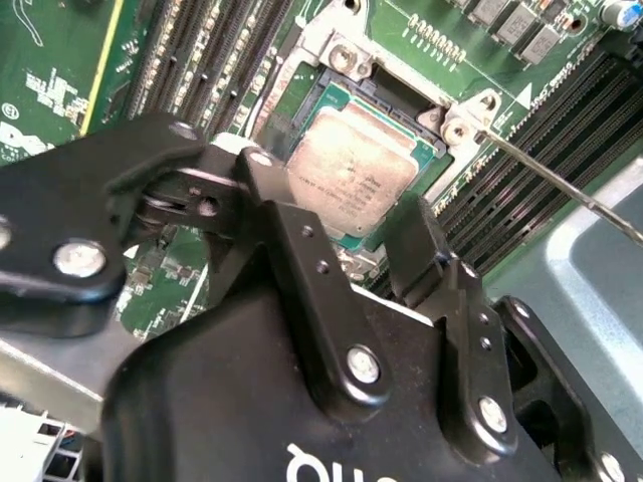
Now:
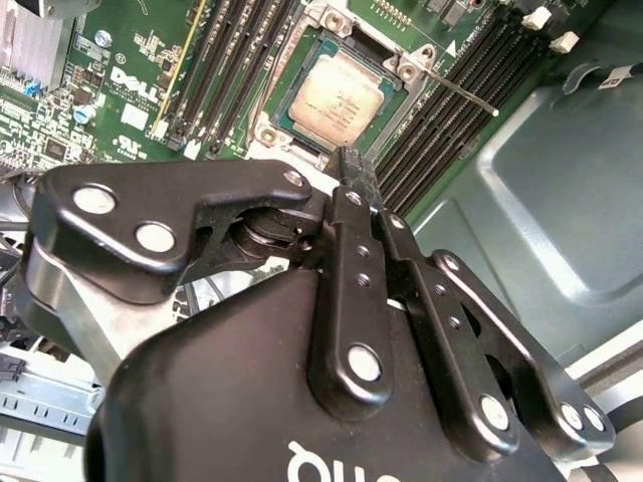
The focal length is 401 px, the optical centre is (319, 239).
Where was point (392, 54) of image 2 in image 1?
[433, 106]
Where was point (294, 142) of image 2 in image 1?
hidden
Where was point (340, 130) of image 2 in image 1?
[350, 213]
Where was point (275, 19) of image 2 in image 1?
[249, 52]
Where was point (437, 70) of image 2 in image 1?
[500, 127]
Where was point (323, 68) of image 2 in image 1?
[325, 128]
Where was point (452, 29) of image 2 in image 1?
[531, 68]
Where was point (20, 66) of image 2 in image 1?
out of view
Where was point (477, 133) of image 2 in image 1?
[551, 215]
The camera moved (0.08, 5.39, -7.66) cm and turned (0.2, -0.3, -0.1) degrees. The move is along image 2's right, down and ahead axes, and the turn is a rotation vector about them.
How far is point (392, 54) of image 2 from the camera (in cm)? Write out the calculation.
Match in image 1: (433, 106)
Lens distortion: small
Without the rotation = (433, 106) rotated by (-0.2, 0.3, 0.1) degrees = (435, 108)
Disparity in y = 108 − 54 = 54 px
Pixels from centre = 108 − 239 = -131 px
Depth = (focal length × move down − pixels from centre × move ahead) ÷ disparity = (401 × 5.39 − (-131) × (-7.66)) ÷ 54 = (2161.39 − 1003.46) ÷ 54 = 1157.93 ÷ 54 = 21.4 cm
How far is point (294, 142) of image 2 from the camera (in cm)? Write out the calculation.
Match in image 1: hidden, so can't triangulate
Depth ≈ 24.0 cm
